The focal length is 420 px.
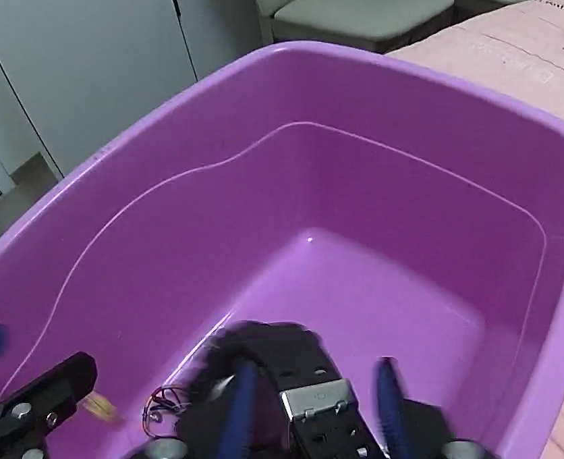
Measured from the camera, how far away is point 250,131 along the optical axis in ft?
1.000

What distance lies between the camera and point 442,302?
1.084 ft

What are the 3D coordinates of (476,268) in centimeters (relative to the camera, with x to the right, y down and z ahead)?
(14.9, 2.7, 29.2)

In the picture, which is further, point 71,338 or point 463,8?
point 463,8

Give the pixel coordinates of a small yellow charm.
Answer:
(101, 408)

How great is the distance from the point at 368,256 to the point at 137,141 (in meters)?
0.228

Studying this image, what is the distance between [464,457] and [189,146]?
0.246 metres

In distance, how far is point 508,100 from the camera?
21.4cm

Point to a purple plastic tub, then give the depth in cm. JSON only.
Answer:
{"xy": [380, 87], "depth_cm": 26.7}

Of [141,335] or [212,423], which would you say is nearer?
[212,423]

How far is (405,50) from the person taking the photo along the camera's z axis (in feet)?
2.204

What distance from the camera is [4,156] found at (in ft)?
4.649

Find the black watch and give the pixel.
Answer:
(312,397)

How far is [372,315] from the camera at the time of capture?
33.5 centimetres

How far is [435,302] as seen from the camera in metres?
0.334

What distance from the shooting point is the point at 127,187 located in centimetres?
24.5

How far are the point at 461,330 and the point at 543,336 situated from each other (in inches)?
7.87

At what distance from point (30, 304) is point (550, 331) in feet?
0.856

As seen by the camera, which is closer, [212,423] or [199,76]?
[212,423]

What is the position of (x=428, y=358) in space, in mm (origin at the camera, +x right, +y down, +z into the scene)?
(115, 101, 302)
